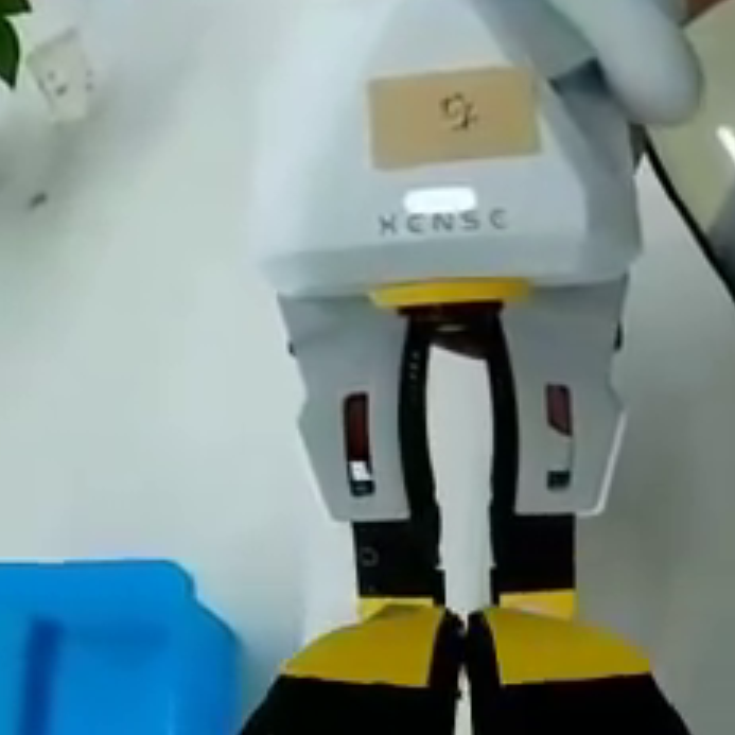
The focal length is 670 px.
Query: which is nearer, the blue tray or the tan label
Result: the tan label
